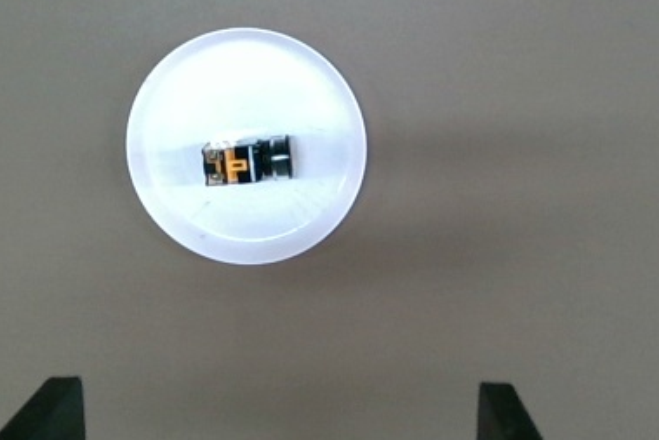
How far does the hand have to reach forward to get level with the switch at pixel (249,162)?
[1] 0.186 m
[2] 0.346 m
[2] 0.346 m

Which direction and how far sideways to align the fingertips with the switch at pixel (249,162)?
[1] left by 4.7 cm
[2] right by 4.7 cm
[1] left by 4.7 cm

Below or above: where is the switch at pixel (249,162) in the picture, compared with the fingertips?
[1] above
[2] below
[1] above

